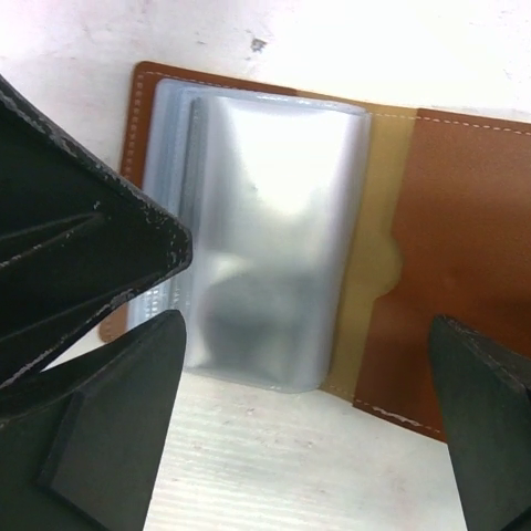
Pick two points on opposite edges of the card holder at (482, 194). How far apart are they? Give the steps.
True span ~ 10.6 cm
Edge pixels: (358, 407), (406, 107)
Span in the image = sqrt((406 - 358)**2 + (407 - 107)**2) = 304 px
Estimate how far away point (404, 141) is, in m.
0.157
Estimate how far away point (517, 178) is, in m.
0.146
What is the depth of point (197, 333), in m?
0.166
